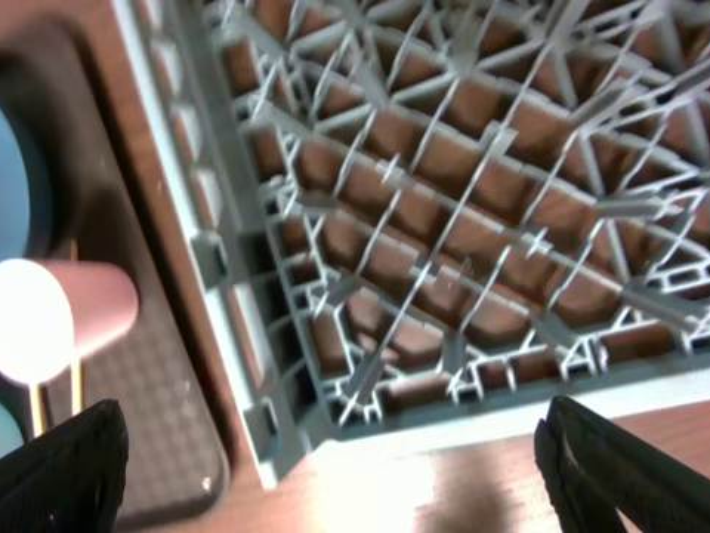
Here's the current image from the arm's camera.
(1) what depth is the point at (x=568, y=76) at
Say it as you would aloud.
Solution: twenty-eight centimetres
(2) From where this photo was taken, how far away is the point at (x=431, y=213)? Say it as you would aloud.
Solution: thirty-two centimetres
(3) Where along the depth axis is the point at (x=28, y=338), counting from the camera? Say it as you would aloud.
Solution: thirty centimetres
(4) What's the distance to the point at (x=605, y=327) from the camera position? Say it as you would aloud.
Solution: twenty-nine centimetres
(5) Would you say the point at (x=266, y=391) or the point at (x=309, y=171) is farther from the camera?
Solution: the point at (x=309, y=171)
